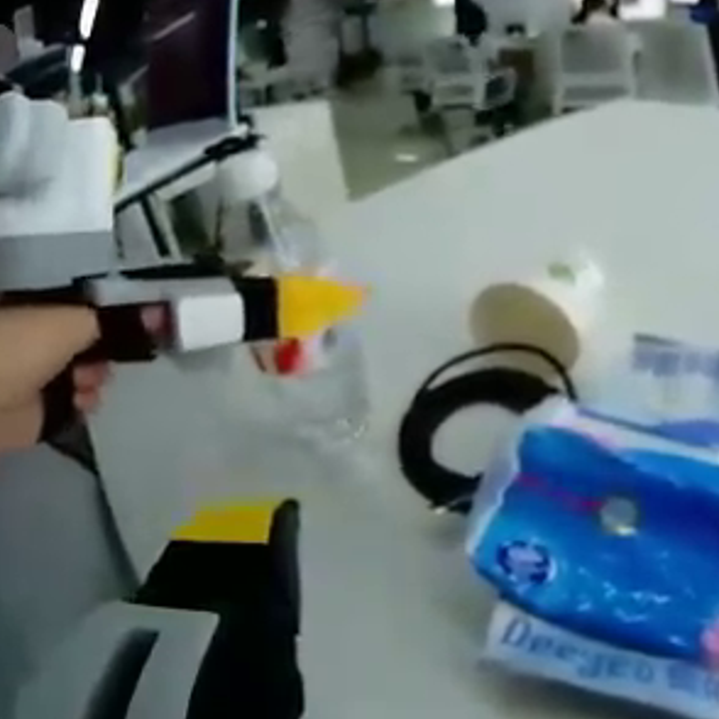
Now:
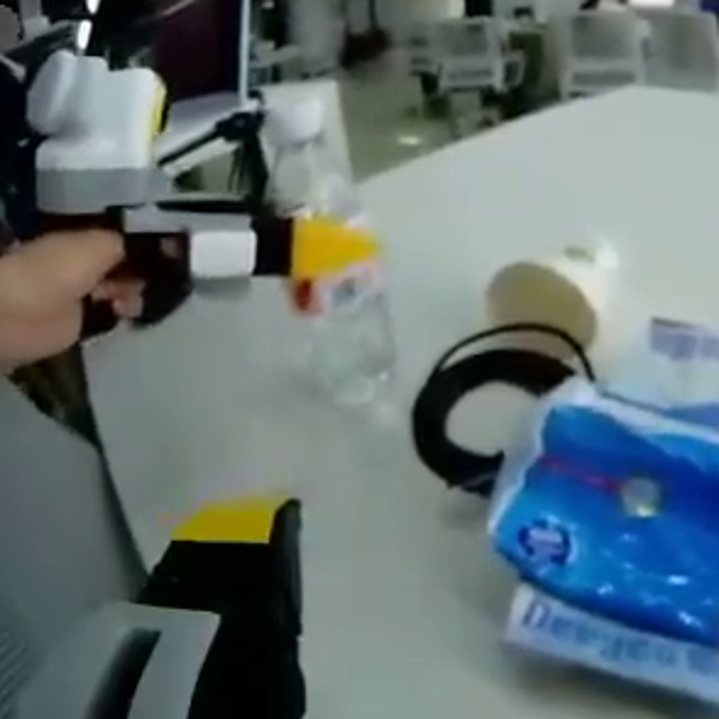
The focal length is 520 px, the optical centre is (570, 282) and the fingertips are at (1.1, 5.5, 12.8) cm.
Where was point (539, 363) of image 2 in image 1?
[521, 382]
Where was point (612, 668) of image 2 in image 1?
[591, 686]
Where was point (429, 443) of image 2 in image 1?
[415, 464]
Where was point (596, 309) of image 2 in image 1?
[578, 328]
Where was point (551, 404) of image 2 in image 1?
[527, 425]
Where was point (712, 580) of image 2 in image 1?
[692, 597]
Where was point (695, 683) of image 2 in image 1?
[675, 700]
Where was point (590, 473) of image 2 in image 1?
[568, 492]
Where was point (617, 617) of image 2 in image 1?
[596, 635]
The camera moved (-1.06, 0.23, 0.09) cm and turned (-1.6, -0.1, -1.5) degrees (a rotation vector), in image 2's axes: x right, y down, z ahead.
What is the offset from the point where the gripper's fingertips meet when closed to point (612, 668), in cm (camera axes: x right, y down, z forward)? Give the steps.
Match in image 1: (591, 686)
Lens distortion: too large to triangulate
Estimated depth ≈ 13.7 cm
Right of the camera ≈ 1.4 cm
Down from the camera ≈ 12.8 cm
Offset = (right, down, depth) - fingertips = (1.4, 12.8, 13.7) - (1.1, 5.5, 12.8) = (0.3, 7.3, 0.9) cm
Between the fingers? no
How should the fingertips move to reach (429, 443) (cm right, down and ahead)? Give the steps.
Match in image 1: (415, 464)
Lens distortion: too large to triangulate
Estimated depth ≈ 26.1 cm
Right of the camera ≈ -7.5 cm
Down from the camera ≈ 8.6 cm
Offset = (right, down, depth) - fingertips = (-7.5, 8.6, 26.1) - (1.1, 5.5, 12.8) = (-8.6, 3.1, 13.3) cm
Between the fingers? no
